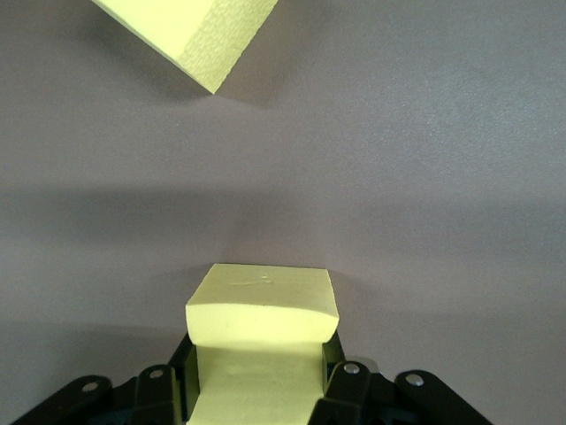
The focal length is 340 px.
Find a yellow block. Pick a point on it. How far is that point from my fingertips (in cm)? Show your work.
Where the fingertips would meet: pixel (262, 338), depth ≈ 16.4 cm
Yellow block: pixel (260, 320), depth ≈ 13.1 cm
Ahead = object depth - fingertip depth = 13.1 - 16.4 = -3.3 cm
Right of the fingertips ≈ 0.1 cm
Down from the fingertips ≈ -1.9 cm
Distance = sqrt(ahead^2 + right^2 + down^2) = sqrt((-3.3)^2 + 0.1^2 + (-1.9)^2) = 3.8 cm
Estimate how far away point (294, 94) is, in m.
0.179
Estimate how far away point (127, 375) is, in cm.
20.6
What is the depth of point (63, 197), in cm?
19.2
